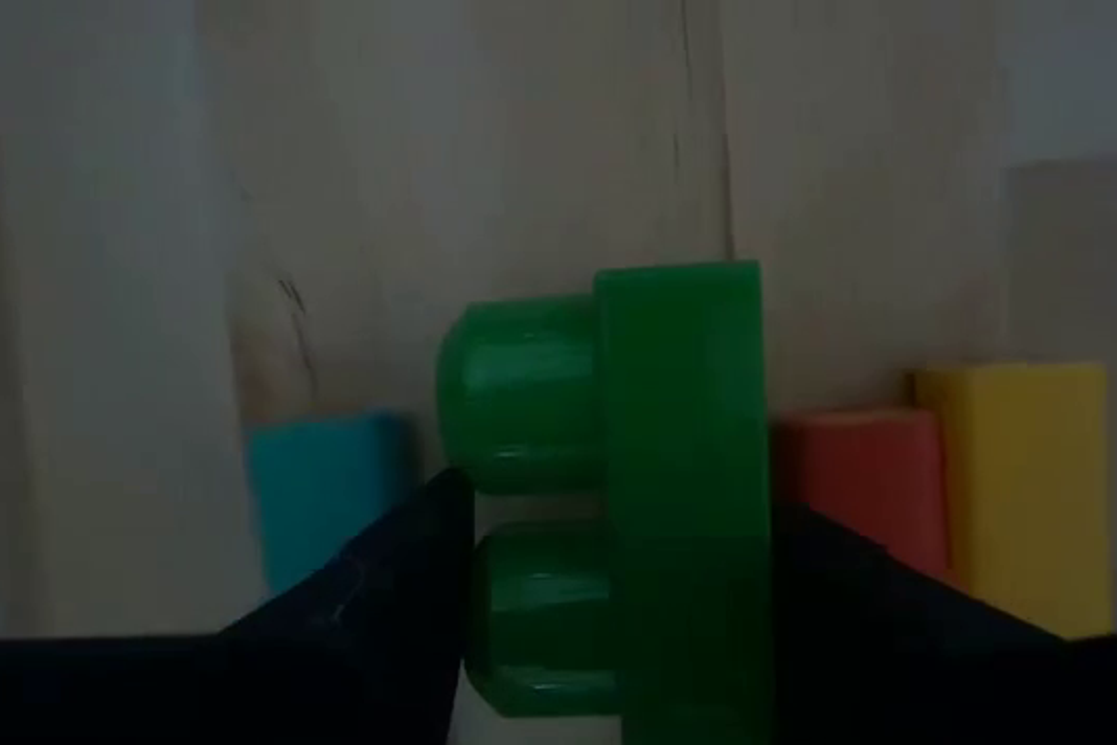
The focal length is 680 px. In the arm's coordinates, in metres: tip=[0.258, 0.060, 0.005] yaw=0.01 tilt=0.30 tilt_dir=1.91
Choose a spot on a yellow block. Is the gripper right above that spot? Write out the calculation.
Yellow block: at (1019, 411)
Where the gripper would land: (597, 497)
Gap right in the image: about 0.066 m
Gap up in the image: about 0.013 m
Image right, in the arm's axes = (cos(yaw), sin(yaw)) = (cos(0.01), sin(0.01)) = (1.000, 0.010)
Image up, in the arm's axes = (-sin(yaw), cos(yaw)) = (-0.010, 1.000)
Move = gap right * image right + gap up * image up = 0.066 * (1.000, 0.010) + 0.013 * (-0.010, 1.000) = (0.066, 0.014) m
New position = tip + move = (0.258, 0.060) + (0.066, 0.014) = (0.324, 0.074) m
Length of the move = sqrt(0.066^2 + 0.014^2) = 0.067 m
Lined up (within 0.02 m)? 0.067 >= 0.02, so no
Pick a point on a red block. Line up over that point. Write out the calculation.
Red block: at (856, 457)
Where the gripper would land: (597, 497)
Gap right in the image: about 0.040 m
Gap up in the image: about 0.007 m
Image right, in the arm's axes = (cos(yaw), sin(yaw)) = (cos(0.01), sin(0.01)) = (1.000, 0.010)
Image up, in the arm's axes = (-sin(yaw), cos(yaw)) = (-0.010, 1.000)
Move = gap right * image right + gap up * image up = 0.040 * (1.000, 0.010) + 0.007 * (-0.010, 1.000) = (0.040, 0.007) m
New position = tip + move = (0.258, 0.060) + (0.040, 0.007) = (0.298, 0.067) m
Length of the move = sqrt(0.040^2 + 0.007^2) = 0.041 m
Lined up already (within 0.02 m)? 0.041 >= 0.02, so no
